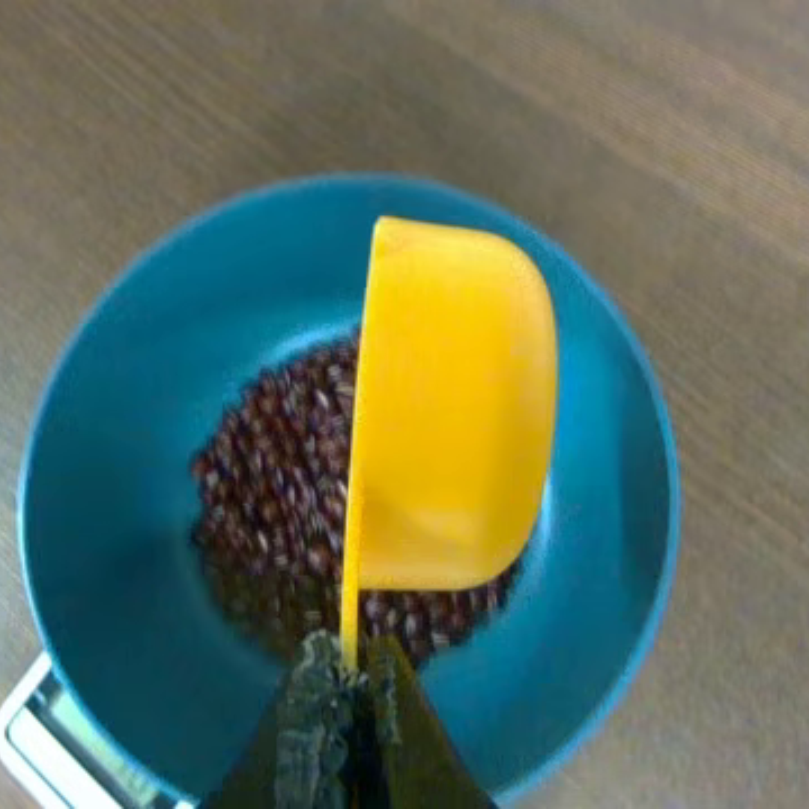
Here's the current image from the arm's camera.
Aligning the claw with the bowl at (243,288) in the gripper frame takes 1.5 inches to the left and 0.3 inches up.
Measured sideways from the fingers, the position of the yellow scoop is 0.5 inches to the right.
In the wrist camera view, aligning the jaws with the scale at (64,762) takes a move of 4.2 inches to the left and 6.1 inches down.
